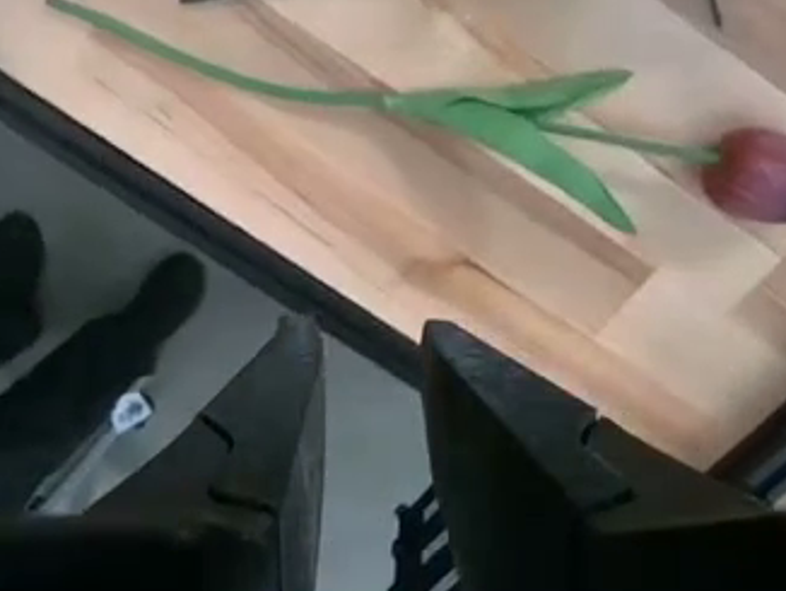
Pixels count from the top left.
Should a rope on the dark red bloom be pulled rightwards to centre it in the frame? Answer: no
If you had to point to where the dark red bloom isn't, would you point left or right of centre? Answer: left
